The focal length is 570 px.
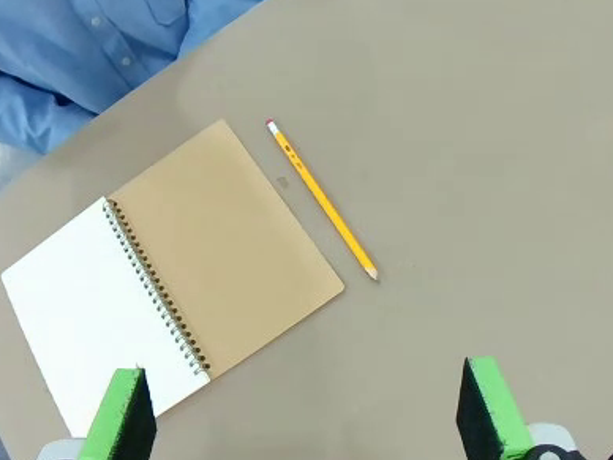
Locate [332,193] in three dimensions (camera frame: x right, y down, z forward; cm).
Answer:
(2.3, -3.2, 51.0)

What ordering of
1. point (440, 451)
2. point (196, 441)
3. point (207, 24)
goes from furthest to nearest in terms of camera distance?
point (207, 24) → point (196, 441) → point (440, 451)

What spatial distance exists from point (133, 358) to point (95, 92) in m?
0.308

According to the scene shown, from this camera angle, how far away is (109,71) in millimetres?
600

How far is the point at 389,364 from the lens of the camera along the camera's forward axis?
0.461 metres

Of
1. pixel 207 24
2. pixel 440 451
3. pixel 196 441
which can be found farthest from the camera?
pixel 207 24

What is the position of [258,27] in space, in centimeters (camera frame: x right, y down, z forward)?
(-5.0, -21.3, 57.5)

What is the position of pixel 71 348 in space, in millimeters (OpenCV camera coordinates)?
(-220, 115, 503)

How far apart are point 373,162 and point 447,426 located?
23.9cm

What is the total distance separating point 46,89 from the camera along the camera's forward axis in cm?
58.9

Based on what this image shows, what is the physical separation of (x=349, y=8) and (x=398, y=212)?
229 millimetres

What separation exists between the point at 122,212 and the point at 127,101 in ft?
0.408

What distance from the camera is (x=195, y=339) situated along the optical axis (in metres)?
0.491

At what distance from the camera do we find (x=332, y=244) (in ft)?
1.629

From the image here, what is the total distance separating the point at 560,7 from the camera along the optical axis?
52.8cm

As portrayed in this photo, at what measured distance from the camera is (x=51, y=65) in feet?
1.771

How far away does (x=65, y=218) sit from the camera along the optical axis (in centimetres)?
54.7

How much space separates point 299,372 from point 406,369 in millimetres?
89

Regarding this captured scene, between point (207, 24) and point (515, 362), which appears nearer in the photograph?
point (515, 362)

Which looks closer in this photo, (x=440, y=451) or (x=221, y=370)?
(x=440, y=451)

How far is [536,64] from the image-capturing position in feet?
1.688

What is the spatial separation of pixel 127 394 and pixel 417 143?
17.00 inches

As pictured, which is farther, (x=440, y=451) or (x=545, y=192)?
(x=545, y=192)
